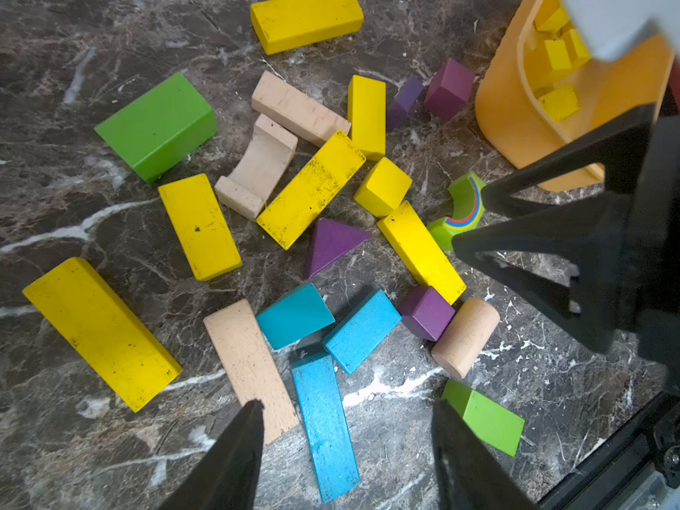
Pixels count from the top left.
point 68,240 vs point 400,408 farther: Point 400,408
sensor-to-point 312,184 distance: 20.9 centimetres
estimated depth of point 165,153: 18.4 centimetres
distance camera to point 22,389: 17.0 centimetres
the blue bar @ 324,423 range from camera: 20.1 centimetres
